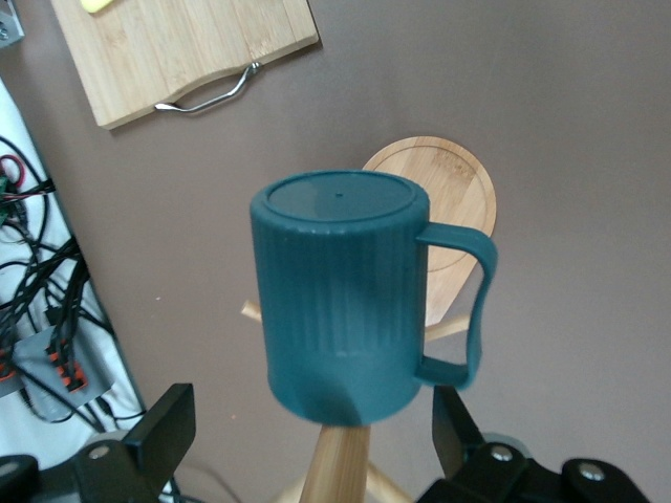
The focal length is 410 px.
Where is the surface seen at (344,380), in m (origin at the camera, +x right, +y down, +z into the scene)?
(0.002, 0.053, 0.172)

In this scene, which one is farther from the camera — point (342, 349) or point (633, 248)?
point (633, 248)

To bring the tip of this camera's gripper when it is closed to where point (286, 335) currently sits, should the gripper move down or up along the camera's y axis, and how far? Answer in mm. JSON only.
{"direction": "up", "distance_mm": 28}

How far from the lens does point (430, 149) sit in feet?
1.255

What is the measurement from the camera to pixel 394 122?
0.389 m

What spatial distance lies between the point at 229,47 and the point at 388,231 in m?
0.324

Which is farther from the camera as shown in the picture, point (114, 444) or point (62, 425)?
point (62, 425)

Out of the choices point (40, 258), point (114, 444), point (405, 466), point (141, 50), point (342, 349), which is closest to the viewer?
point (114, 444)

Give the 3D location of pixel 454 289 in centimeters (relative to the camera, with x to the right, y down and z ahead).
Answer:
(11.2, 3.3, 39.4)

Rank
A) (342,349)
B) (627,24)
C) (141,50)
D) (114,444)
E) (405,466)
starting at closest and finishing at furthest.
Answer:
(114,444), (342,349), (627,24), (141,50), (405,466)

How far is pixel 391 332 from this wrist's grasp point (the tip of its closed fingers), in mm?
44

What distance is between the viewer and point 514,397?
410mm

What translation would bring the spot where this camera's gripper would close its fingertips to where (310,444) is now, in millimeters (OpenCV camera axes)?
(-20, 146, 281)

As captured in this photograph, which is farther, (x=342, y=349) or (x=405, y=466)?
(x=405, y=466)

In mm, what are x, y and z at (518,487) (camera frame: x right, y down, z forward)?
(42, 54, 95)

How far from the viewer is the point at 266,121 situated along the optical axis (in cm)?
40.5

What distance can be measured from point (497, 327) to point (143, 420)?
356 millimetres

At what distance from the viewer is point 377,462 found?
1.437ft

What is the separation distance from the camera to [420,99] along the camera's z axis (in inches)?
15.11

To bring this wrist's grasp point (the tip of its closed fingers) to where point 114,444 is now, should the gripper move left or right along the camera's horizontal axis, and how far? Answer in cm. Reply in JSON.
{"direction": "left", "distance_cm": 5.0}

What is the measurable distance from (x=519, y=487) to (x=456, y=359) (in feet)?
1.085

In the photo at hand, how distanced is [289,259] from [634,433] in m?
0.431

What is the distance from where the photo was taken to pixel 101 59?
0.401m

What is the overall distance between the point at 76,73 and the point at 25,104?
69mm

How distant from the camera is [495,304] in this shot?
40.0cm

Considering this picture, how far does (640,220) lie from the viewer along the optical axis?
0.373m

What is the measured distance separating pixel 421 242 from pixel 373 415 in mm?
81
